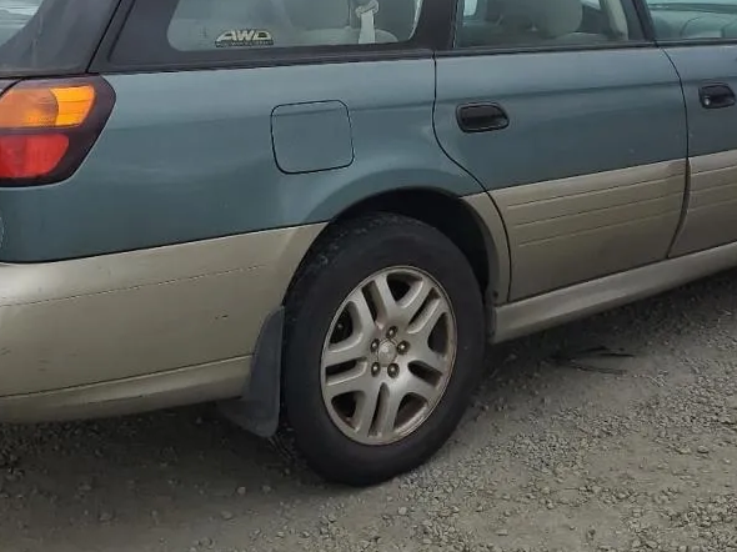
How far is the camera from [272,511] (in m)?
3.19

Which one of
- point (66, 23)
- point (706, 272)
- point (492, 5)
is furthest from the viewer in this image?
point (706, 272)

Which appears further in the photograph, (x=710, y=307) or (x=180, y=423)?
(x=710, y=307)

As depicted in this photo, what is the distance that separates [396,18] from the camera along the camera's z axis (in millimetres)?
3215

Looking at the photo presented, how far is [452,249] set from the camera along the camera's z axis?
326 cm

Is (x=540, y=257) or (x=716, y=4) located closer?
(x=540, y=257)

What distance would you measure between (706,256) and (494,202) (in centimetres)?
109

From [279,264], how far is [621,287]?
1.35m

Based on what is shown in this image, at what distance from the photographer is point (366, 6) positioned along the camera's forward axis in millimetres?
3176

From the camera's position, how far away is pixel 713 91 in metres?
3.86

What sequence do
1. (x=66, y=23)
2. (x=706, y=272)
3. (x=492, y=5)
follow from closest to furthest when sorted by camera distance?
(x=66, y=23)
(x=492, y=5)
(x=706, y=272)

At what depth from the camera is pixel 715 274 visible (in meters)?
4.22

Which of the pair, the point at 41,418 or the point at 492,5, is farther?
the point at 492,5

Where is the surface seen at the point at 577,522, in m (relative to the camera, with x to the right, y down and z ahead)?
(0.53, 0.62, 3.09)

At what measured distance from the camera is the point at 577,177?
350 cm

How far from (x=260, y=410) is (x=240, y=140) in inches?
26.6

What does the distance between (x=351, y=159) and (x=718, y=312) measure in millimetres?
2142

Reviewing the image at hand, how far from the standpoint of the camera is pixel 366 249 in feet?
10.00

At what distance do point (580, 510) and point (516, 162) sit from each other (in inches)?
37.3

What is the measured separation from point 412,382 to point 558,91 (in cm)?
95

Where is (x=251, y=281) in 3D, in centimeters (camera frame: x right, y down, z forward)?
(-28, 1, 287)

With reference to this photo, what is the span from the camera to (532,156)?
3.39m

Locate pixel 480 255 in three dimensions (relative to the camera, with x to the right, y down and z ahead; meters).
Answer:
(0.32, -0.06, 3.42)
